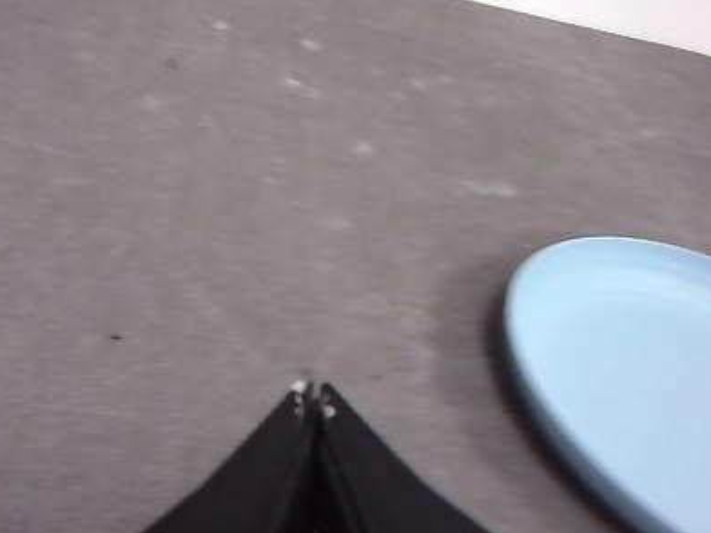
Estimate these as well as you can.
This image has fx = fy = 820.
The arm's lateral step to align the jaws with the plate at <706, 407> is 16.9 centimetres to the right.
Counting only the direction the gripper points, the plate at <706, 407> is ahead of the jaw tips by 19.4 centimetres.
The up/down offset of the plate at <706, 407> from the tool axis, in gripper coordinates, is 11.7 centimetres down.
